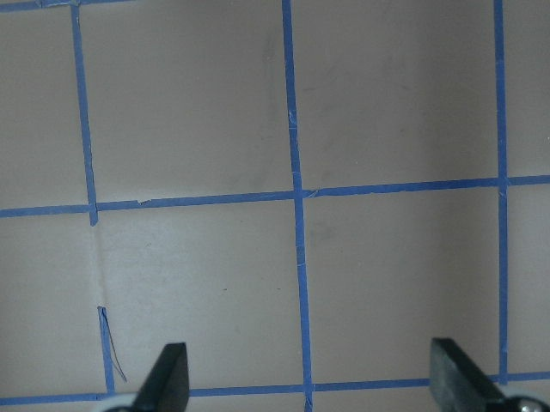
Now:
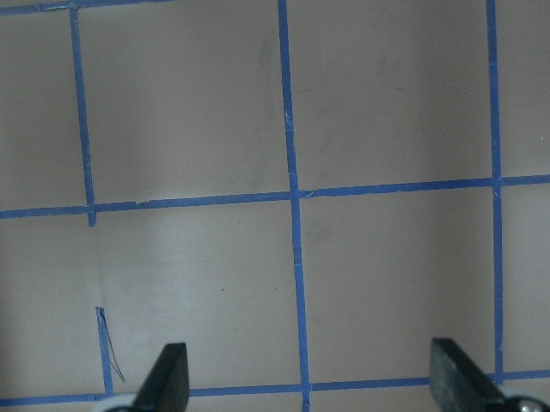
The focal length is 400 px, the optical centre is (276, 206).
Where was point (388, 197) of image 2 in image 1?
[393, 197]
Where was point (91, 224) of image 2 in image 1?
[93, 223]
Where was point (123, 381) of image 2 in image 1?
[124, 380]
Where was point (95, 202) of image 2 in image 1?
[97, 200]
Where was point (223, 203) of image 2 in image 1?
[225, 203]
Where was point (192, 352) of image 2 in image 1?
[193, 352]
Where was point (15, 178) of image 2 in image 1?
[15, 176]
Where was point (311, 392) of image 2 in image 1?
[314, 393]
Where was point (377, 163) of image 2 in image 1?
[382, 162]
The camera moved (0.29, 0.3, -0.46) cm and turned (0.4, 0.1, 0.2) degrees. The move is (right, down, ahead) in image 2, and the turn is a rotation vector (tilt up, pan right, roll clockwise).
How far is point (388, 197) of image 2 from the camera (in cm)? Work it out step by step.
Match in image 1: (393, 197)
Lens distortion: small
Without the rotation = (393, 197) rotated by (-0.4, -0.1, -0.2) degrees = (392, 199)
Disparity in x = 392 − 388 = 4 px, too small to triangulate
Depth ≈ 47.2 cm
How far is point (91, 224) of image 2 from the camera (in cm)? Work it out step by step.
Match in image 1: (93, 223)
Lens distortion: small
Without the rotation = (93, 223) rotated by (-0.4, -0.1, -0.2) degrees = (92, 226)
Disparity in y = 226 − 224 = 2 px, too small to triangulate
Depth ≈ 48.2 cm
